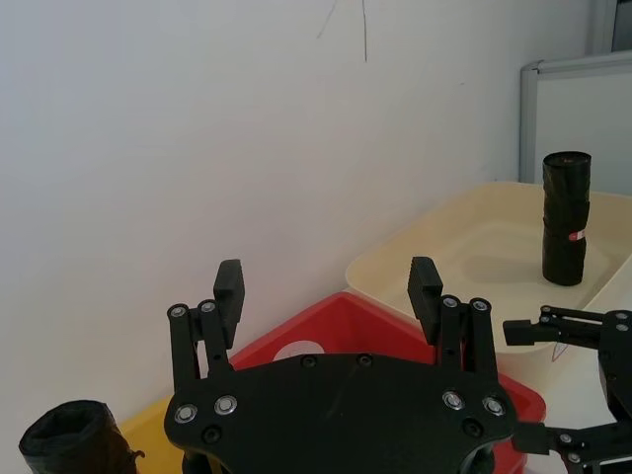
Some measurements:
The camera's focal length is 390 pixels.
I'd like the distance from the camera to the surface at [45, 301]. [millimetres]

I'd estimate 358 mm.

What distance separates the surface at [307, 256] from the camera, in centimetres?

It's roughly 52.2 cm from the lens.

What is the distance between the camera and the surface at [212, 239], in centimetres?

43.3 cm from the camera.

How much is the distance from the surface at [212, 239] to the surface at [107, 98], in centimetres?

Straight line: 17.3 cm.

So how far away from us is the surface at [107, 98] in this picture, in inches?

13.0 in or so.

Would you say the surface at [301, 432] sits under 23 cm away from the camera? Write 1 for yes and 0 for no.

1

